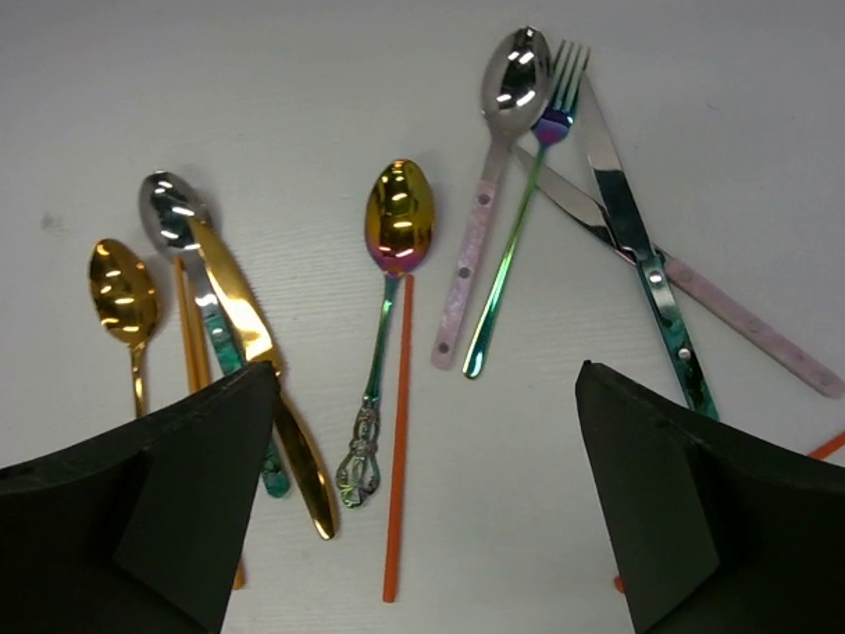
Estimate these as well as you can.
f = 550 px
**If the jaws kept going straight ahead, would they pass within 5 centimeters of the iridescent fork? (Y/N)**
N

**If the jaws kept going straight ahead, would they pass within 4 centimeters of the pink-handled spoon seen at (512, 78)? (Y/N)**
N

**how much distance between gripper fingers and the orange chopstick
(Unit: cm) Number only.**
18.1

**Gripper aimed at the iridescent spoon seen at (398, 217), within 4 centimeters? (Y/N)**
N

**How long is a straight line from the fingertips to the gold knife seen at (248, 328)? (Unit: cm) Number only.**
21.4

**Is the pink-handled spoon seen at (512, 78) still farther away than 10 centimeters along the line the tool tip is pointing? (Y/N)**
Y

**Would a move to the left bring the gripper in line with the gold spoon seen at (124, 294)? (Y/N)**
Y

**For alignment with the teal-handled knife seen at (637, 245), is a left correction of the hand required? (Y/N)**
N

